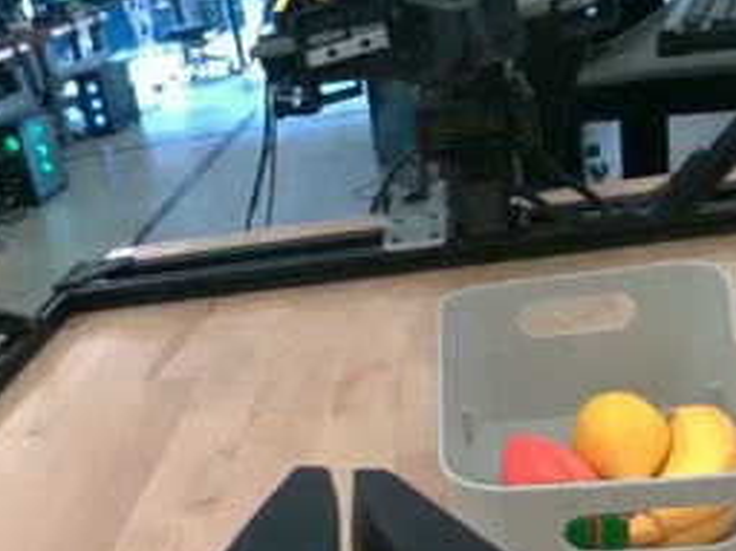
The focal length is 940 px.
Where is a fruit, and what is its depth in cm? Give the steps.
Pixel: (621, 434)
Endpoints: (575, 434), (668, 434)
Apparent size = 668 − 575 = 93 px
Actual size ≈ 3.9 cm
Depth = focal length × actual size / apparent size = 940 × 3.9 / 93 = 39.4 cm
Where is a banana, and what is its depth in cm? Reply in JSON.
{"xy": [711, 448], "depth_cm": 40.0}
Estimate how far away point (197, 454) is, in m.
0.549
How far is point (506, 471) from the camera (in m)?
0.424
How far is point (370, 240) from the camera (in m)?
0.800
